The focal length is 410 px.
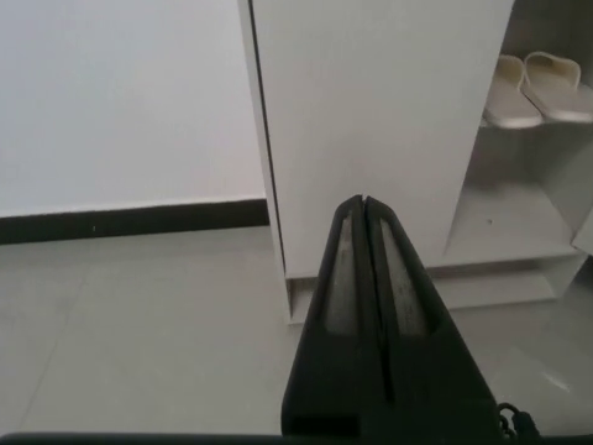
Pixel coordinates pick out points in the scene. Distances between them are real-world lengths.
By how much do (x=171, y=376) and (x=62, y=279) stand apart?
341 mm

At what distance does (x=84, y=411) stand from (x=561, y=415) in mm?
785

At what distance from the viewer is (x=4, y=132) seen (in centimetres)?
77.3

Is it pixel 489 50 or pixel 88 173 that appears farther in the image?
pixel 88 173

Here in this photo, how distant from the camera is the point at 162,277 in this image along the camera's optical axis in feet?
2.810

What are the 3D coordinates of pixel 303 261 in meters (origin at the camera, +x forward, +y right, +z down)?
(0.603, 0.011, 0.058)

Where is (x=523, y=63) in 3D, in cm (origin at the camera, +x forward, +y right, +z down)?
(58.7, 34.5, -24.2)

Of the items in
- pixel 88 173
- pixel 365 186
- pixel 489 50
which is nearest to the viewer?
pixel 489 50

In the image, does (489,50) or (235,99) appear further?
(235,99)

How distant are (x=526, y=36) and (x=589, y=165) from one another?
258 millimetres

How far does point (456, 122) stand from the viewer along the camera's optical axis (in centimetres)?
46.7

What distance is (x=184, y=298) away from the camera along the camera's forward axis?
2.682ft

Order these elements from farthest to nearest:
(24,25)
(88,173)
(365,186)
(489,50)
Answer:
(88,173) → (24,25) → (365,186) → (489,50)

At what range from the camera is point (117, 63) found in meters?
0.696

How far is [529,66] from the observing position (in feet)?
2.000

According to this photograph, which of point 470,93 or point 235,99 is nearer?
point 470,93

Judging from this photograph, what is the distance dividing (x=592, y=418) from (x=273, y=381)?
533mm

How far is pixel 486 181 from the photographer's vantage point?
0.794 metres

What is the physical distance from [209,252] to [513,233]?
2.007 feet

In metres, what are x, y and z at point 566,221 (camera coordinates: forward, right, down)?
(0.703, 0.498, -0.001)

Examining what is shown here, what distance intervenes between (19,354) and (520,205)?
38.00 inches

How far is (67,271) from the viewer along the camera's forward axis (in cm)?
88.3

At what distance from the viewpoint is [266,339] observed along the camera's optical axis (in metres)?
0.746
